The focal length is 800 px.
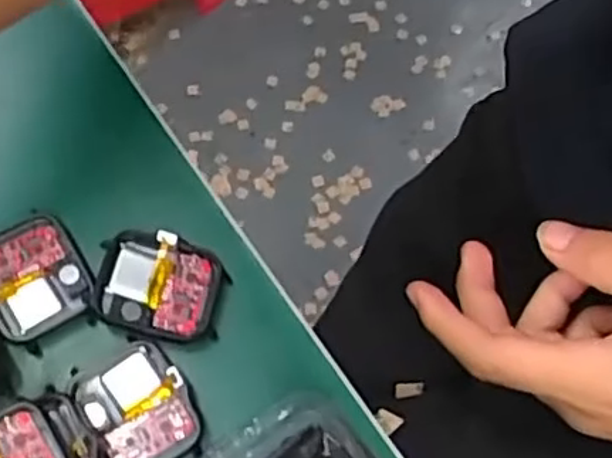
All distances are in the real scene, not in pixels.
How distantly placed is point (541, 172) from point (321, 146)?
0.662 metres

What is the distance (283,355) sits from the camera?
292 mm

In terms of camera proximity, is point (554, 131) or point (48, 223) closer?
point (48, 223)

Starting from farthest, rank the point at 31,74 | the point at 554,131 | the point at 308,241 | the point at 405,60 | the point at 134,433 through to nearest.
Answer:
the point at 405,60 → the point at 308,241 → the point at 554,131 → the point at 31,74 → the point at 134,433

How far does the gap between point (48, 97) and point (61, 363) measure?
0.112 metres

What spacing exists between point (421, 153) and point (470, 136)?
60.6 cm

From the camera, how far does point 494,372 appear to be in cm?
31.1

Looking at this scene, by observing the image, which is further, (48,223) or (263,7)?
(263,7)

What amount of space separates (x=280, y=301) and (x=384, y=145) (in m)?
0.826

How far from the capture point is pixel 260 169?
1.083 m

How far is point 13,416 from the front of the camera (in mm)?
250

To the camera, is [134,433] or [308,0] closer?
[134,433]

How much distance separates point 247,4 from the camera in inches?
46.83

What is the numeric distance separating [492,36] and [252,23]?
1.139 feet

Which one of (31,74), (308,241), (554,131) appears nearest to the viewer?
(31,74)

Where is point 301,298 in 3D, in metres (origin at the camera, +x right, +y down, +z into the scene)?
(-0.006, 0.088, 1.018)

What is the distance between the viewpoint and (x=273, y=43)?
46.13 inches

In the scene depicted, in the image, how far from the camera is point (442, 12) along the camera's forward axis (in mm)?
1240

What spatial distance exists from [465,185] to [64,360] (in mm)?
279

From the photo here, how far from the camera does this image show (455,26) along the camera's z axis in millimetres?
1194

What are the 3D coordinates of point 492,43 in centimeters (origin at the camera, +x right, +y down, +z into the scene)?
(26.5, -26.5, 115.9)

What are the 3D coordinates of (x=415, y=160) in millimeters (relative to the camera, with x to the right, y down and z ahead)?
(148, -93, 1101)

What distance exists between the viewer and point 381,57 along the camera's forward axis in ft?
3.835
